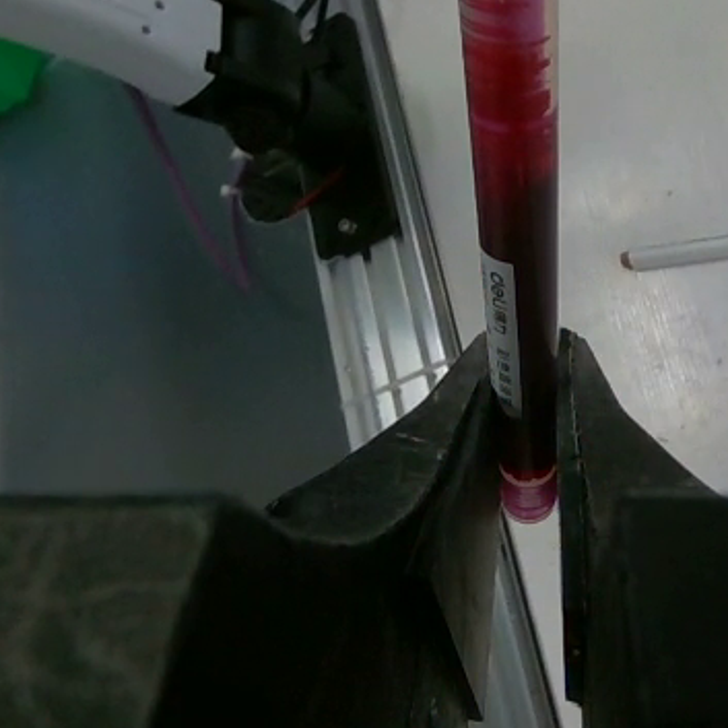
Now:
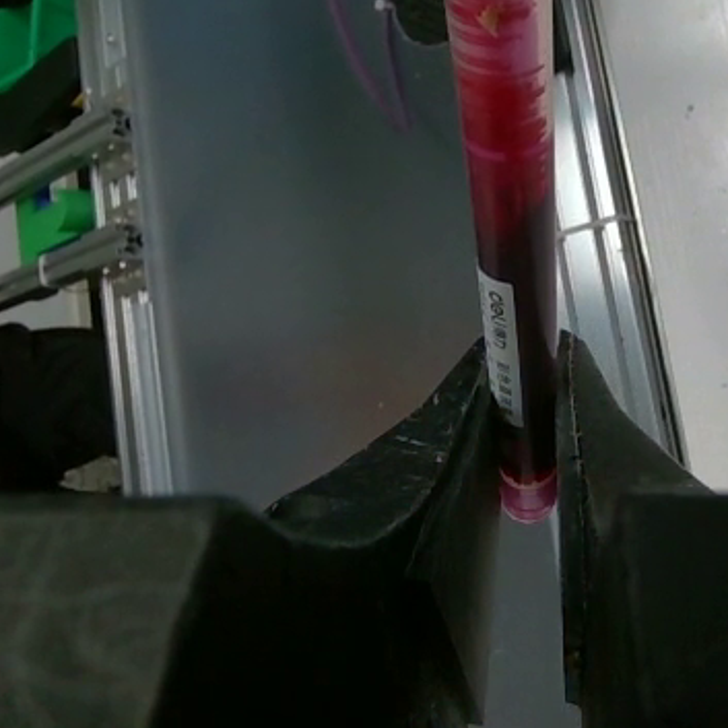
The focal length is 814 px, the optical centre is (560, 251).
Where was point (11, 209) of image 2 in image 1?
out of view
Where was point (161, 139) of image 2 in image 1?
[4, 340]
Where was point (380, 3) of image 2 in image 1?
[226, 189]
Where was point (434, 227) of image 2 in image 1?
[276, 394]
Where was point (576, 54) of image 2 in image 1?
[402, 214]
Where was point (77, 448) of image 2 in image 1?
out of view
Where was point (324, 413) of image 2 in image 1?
hidden
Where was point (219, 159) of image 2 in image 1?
[63, 353]
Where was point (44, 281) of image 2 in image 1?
out of view
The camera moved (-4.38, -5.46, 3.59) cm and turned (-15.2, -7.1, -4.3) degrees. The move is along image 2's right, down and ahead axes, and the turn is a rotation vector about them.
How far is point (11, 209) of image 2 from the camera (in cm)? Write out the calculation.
Match in image 1: out of view, so can't triangulate
Estimated depth: about 92.8 cm
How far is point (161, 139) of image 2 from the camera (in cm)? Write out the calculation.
Match in image 1: (4, 340)
Lens distortion: too large to triangulate
Estimated depth: about 77.9 cm
